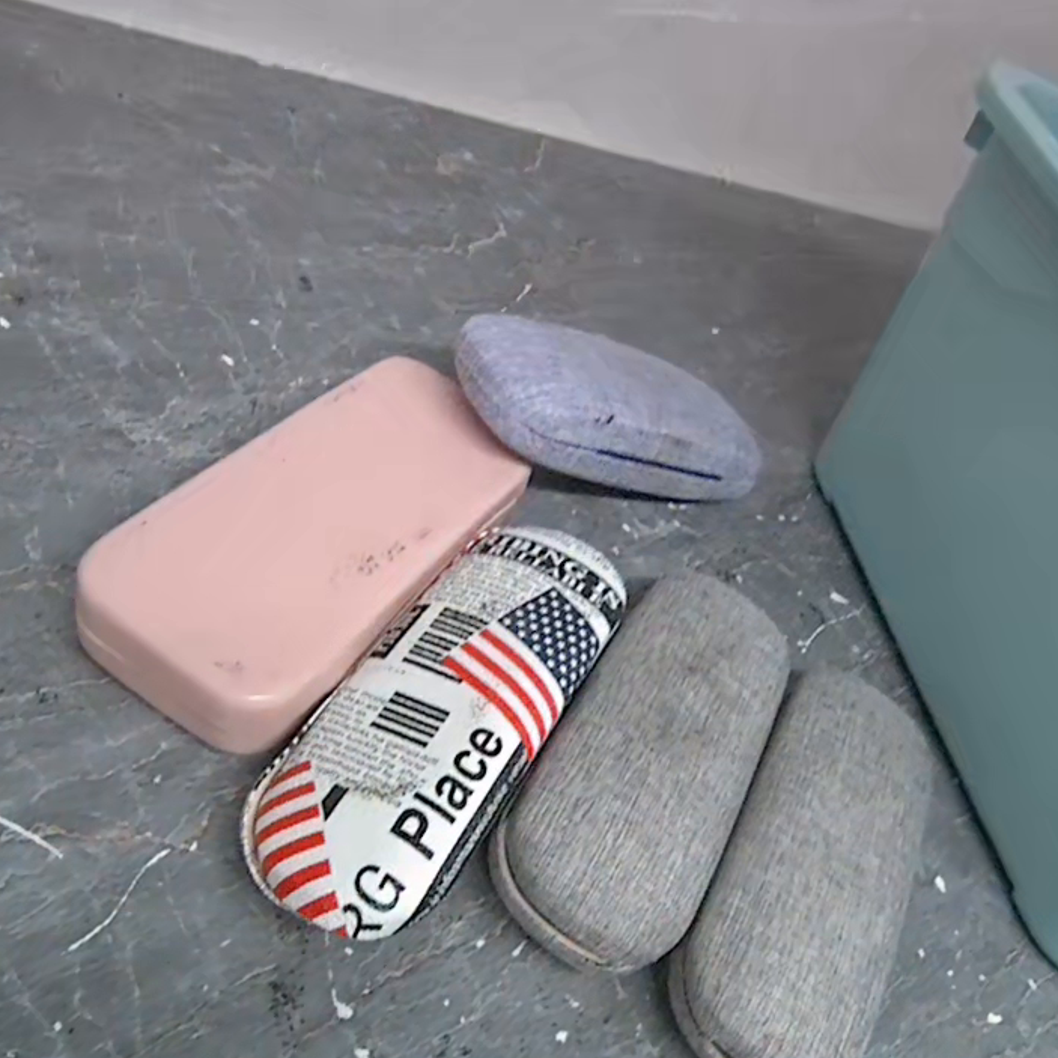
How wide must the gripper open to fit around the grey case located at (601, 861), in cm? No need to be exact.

Close to 6 cm.

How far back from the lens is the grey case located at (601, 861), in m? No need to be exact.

About 0.28 m from the camera.

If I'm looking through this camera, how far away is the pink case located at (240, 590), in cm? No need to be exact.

Maybe 29 cm.

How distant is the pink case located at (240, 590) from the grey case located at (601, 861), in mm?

I'd say 126 mm.

